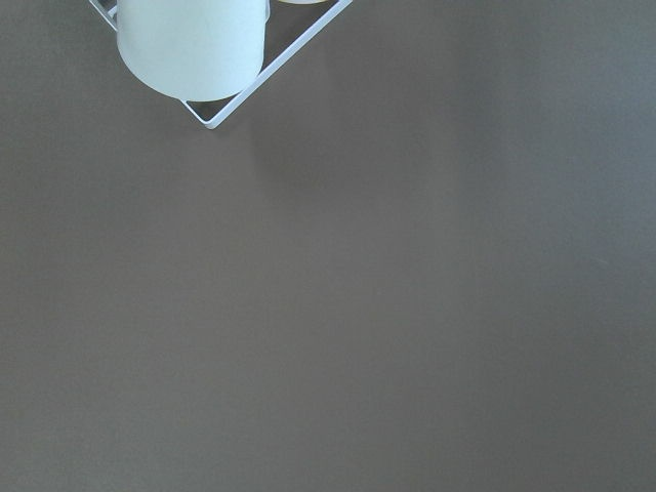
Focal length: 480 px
Q: distance between the point at [123, 413] and the point at [569, 32]?
[1] 62 cm
[2] 43 cm
[3] 89 cm
Answer: 2
does the camera sit more than 22 cm from the point at [123, 413]
[1] No
[2] Yes
Answer: 2
Estimate the camera's range to the point at [569, 32].
[1] 9 cm
[2] 36 cm
[3] 71 cm
[4] 18 cm
Answer: 2
what is distance of the point at [368, 182] to the camera
[1] 35 cm
[2] 13 cm
[3] 21 cm
[4] 59 cm
Answer: 1
What's the straight distance from the point at [368, 182] over to the point at [451, 436]?
[1] 3 cm
[2] 11 cm
[3] 19 cm
[4] 6 cm
Answer: 3
Tell me if the point at [63, 311] is nearer to the camera than 20 cm.
[1] Yes
[2] No
Answer: 2
Estimate how far from the lens the point at [309, 298] is.
[1] 35 cm
[2] 63 cm
Answer: 1
